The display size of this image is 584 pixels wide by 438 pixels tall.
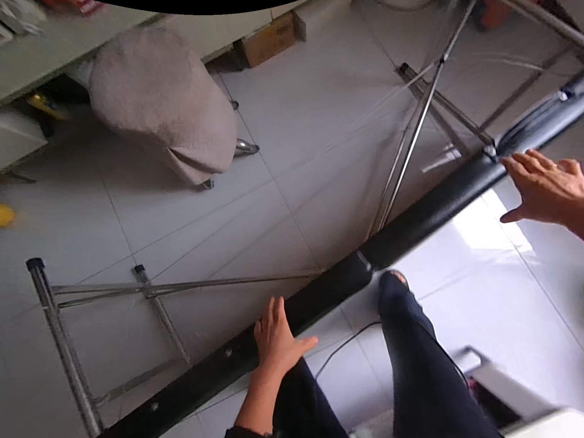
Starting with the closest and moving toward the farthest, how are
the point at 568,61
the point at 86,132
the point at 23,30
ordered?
the point at 568,61 < the point at 23,30 < the point at 86,132

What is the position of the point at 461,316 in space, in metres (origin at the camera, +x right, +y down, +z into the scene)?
(0.724, 0.416, 1.058)

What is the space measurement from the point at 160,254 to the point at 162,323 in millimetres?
326

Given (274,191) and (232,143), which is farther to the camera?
(274,191)

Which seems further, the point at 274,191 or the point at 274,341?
the point at 274,191

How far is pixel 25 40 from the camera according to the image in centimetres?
92.0

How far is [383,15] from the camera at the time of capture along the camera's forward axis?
4.132ft

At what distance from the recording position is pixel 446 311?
1090 millimetres

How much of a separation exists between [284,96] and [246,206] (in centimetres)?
67.9

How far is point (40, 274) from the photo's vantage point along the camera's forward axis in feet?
2.492

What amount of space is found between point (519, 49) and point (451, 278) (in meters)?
1.071

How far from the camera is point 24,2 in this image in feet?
2.768

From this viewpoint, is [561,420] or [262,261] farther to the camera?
[262,261]

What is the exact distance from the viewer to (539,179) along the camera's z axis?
374 mm

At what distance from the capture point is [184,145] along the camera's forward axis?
0.844m

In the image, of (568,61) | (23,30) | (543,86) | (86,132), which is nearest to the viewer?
(568,61)

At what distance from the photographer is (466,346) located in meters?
1.026

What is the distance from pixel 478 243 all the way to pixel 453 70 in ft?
3.169

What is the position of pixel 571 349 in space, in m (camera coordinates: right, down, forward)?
(0.980, 0.458, 0.867)

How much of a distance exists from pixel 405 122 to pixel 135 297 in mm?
1482

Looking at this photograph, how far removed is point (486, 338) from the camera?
0.993 metres

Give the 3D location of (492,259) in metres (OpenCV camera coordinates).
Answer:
(0.892, 0.180, 1.098)

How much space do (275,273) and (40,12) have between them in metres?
1.363
